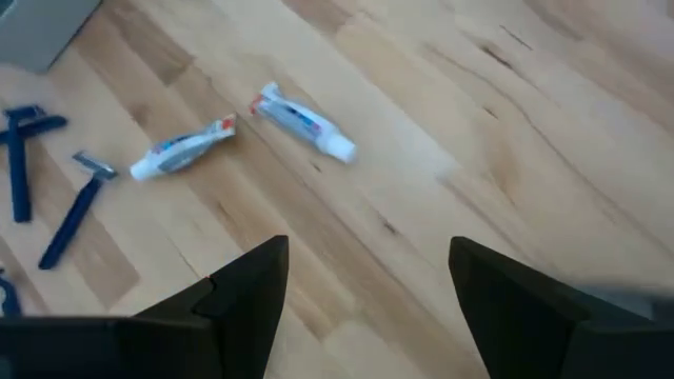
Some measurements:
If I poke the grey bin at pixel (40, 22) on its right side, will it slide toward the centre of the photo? no
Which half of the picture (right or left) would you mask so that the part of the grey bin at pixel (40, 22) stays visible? right
